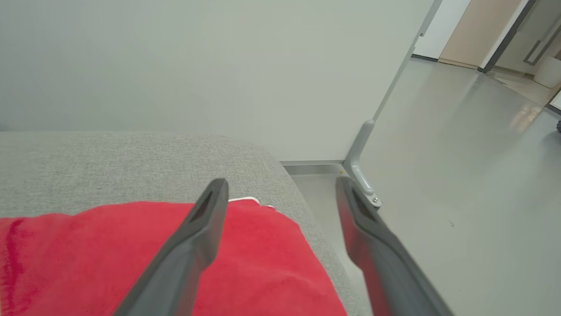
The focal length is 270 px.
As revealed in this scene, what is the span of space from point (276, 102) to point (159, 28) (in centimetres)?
32.0

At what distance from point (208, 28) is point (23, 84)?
0.371m

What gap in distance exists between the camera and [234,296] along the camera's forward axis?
157 mm

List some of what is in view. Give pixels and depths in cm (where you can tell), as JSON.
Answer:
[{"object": "dark-framed glass door", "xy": [541, 27]}, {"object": "slim partition post", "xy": [358, 144]}, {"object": "bare pale wall", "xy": [167, 49], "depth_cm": 54.4}]

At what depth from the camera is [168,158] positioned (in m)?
0.312

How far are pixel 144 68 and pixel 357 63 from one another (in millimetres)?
522

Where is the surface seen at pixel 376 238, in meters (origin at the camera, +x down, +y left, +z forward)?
(0.023, -0.028, 0.079)

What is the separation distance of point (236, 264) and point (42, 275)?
0.344 feet

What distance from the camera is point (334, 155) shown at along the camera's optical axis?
0.962m

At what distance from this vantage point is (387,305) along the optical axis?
0.064 m

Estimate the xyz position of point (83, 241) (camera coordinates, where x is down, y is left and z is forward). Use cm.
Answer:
(4.6, 10.9, 14.3)

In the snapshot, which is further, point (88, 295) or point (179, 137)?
point (179, 137)

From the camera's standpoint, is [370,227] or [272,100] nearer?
[370,227]

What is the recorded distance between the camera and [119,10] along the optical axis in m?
0.474

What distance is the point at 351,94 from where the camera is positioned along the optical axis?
0.799 meters

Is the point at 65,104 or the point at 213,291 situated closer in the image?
the point at 213,291

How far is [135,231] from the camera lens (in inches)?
6.04

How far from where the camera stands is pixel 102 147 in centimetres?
29.7
